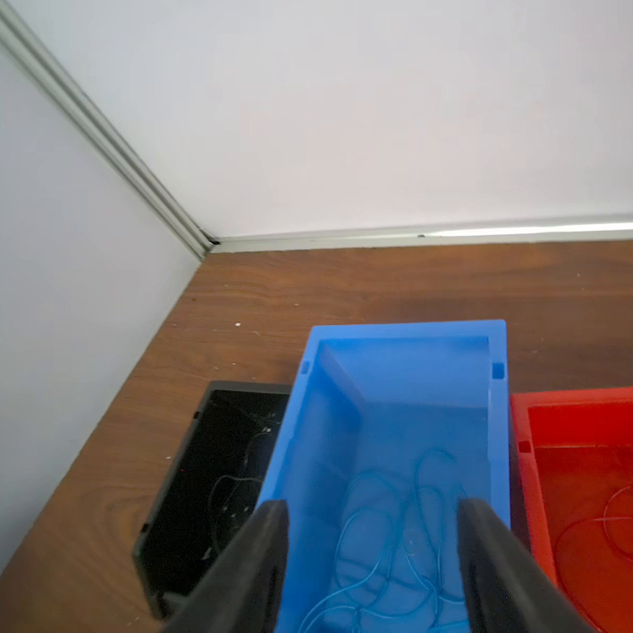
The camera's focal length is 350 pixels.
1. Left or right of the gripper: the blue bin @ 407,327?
right
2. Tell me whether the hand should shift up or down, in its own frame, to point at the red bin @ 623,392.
down
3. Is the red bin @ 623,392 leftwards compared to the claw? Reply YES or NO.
NO
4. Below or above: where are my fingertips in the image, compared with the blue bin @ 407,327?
below
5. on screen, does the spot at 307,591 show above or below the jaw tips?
below
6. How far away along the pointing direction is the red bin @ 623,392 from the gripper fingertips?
127 millimeters
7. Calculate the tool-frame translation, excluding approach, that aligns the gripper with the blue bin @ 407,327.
37 millimeters to the right / 40 millimeters down
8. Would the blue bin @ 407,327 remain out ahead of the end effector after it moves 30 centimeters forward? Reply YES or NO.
NO
